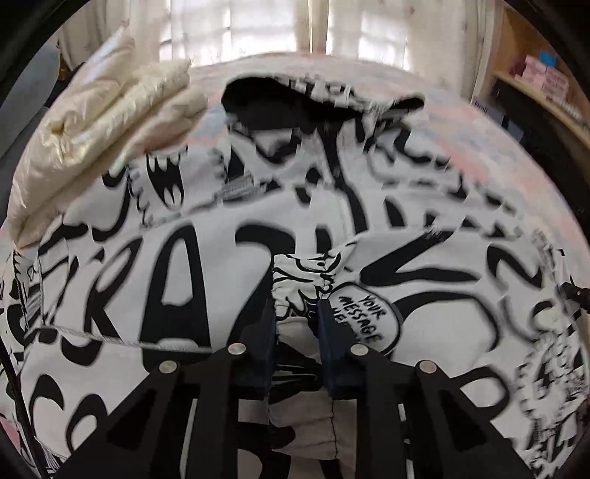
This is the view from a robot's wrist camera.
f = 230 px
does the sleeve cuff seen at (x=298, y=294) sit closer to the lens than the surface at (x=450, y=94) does yep
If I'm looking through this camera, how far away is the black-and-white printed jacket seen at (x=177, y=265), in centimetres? 13.2 cm
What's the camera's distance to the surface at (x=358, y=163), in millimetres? 207 mm
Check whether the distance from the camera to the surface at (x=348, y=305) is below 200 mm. yep
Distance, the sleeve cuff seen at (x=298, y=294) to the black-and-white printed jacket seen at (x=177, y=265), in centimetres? 7.9 cm
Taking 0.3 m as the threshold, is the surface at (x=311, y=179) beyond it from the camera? nope
